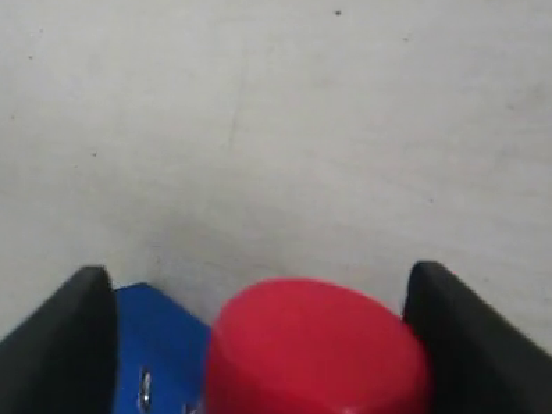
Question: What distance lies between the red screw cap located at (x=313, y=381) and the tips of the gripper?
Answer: 3 centimeters

